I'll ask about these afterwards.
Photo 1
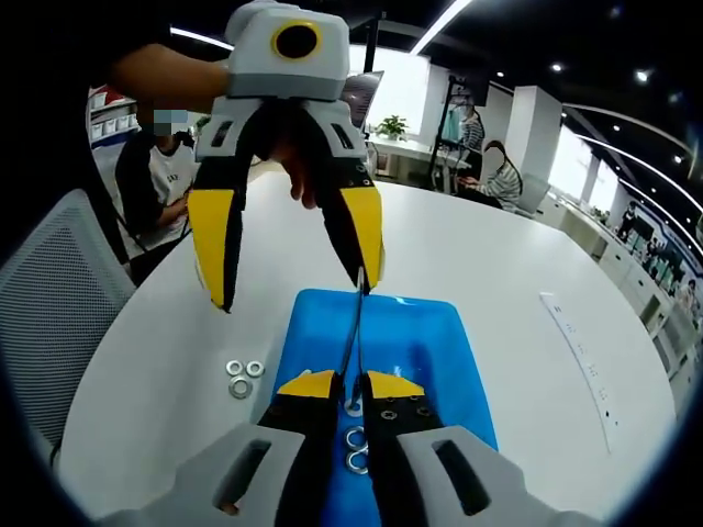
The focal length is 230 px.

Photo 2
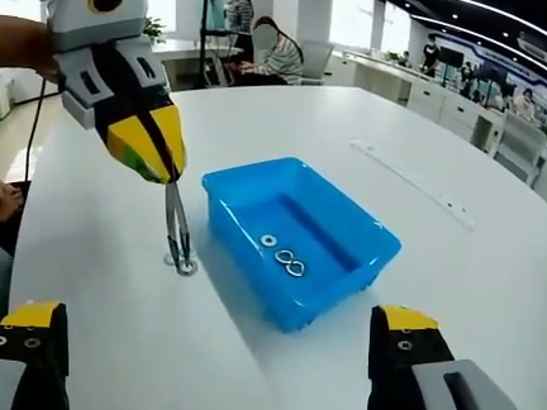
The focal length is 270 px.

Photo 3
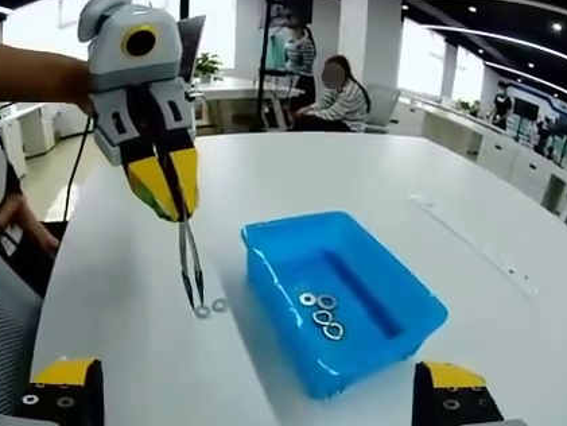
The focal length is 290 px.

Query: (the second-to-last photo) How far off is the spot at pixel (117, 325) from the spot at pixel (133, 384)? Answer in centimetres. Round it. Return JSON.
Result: {"value_cm": 5}
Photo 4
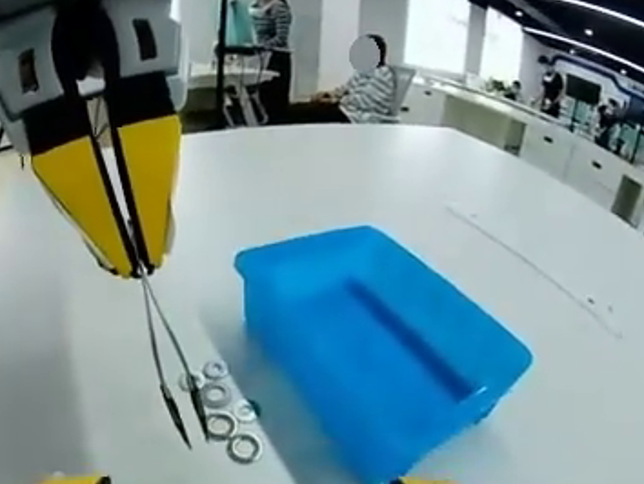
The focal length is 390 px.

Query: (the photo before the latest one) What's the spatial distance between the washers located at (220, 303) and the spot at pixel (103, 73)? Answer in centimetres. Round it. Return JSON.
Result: {"value_cm": 22}
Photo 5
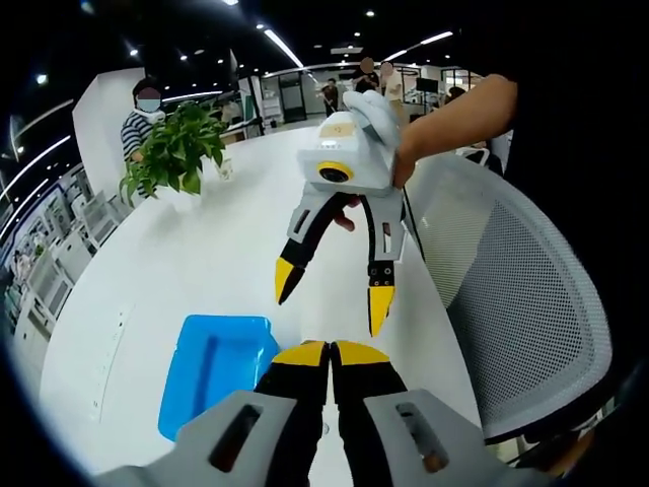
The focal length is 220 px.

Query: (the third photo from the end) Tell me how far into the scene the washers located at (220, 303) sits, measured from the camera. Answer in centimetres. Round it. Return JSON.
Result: {"value_cm": 25}
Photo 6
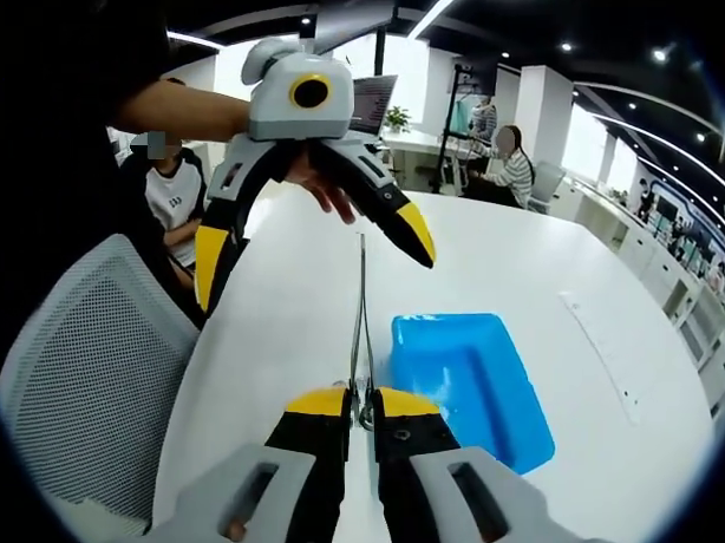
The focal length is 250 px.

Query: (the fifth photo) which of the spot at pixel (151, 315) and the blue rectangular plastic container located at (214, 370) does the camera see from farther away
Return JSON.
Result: {"value": "spot at pixel (151, 315)"}
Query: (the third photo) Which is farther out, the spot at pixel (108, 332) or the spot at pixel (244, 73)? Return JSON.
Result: {"value": "spot at pixel (244, 73)"}
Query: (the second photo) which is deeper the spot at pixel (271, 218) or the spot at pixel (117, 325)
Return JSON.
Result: {"value": "spot at pixel (271, 218)"}
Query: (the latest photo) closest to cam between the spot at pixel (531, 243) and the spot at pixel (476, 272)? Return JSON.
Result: {"value": "spot at pixel (476, 272)"}
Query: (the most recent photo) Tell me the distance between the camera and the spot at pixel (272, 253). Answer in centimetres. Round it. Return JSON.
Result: {"value_cm": 40}
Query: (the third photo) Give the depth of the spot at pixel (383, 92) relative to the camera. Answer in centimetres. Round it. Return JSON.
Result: {"value_cm": 220}
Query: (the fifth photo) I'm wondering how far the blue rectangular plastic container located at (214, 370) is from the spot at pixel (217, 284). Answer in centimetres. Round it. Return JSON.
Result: {"value_cm": 16}
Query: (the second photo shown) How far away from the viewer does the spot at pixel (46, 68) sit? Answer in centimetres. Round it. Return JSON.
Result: {"value_cm": 16}
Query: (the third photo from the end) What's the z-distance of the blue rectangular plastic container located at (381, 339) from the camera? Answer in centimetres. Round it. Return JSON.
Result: {"value_cm": 27}
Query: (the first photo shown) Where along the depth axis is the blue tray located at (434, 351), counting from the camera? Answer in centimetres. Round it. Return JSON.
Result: {"value_cm": 18}
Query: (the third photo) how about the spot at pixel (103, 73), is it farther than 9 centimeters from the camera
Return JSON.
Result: {"value": true}
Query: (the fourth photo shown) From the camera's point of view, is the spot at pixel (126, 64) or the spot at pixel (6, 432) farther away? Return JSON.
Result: {"value": "spot at pixel (6, 432)"}
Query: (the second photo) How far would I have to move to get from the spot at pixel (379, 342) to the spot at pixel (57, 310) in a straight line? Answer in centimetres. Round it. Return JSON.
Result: {"value_cm": 13}
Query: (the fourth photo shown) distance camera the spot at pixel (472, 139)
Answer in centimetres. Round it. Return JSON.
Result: {"value_cm": 109}
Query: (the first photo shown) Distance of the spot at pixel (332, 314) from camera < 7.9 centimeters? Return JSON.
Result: {"value": false}
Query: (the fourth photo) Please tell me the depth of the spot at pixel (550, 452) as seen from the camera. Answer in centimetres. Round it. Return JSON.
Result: {"value_cm": 20}
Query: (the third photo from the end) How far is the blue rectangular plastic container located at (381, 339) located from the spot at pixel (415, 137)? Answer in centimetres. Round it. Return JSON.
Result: {"value_cm": 76}
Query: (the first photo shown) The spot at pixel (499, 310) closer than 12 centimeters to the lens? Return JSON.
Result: {"value": false}
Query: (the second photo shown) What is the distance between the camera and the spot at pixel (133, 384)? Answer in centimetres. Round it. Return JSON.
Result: {"value_cm": 14}
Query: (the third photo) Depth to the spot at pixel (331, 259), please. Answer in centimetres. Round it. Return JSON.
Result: {"value_cm": 32}
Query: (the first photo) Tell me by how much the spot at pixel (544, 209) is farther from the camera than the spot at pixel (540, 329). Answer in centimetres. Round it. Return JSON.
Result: {"value_cm": 197}
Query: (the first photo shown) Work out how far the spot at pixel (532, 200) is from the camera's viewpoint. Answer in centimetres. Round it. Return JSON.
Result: {"value_cm": 163}
